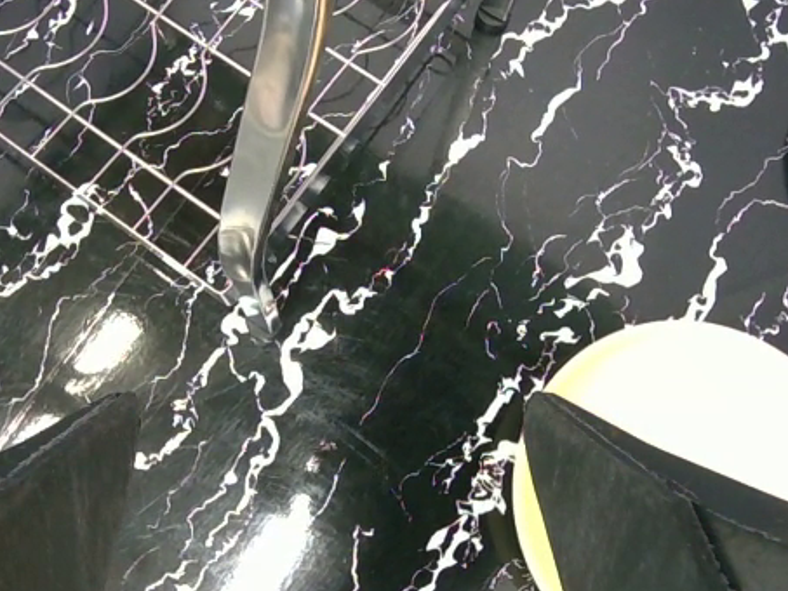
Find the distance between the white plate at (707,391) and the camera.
39.7 cm.
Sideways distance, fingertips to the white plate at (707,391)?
Right: 21.9 cm.
